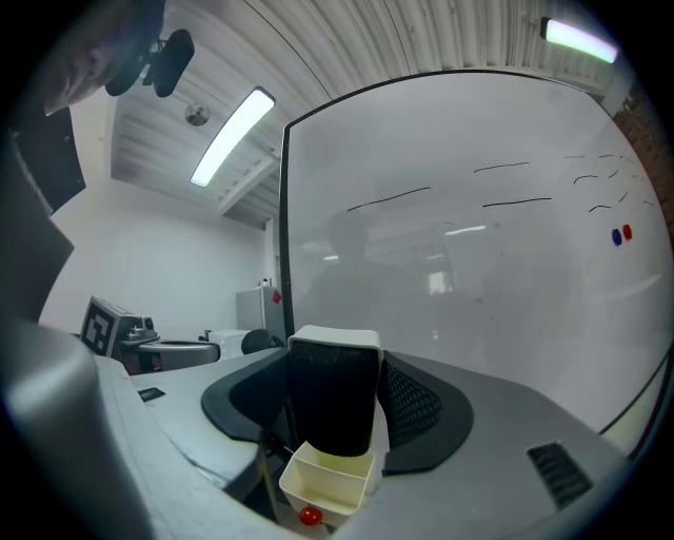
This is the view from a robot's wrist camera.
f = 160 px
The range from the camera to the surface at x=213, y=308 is 1.942 meters.
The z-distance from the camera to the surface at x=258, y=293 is 2.086 meters.
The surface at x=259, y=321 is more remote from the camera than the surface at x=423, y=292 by 1.833 meters.
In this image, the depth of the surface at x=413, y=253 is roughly 0.193 meters.
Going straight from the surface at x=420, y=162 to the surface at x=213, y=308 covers 2.696 meters.
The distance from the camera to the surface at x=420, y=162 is 0.203 meters.
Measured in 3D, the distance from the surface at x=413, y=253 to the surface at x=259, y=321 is 2.282 meters.
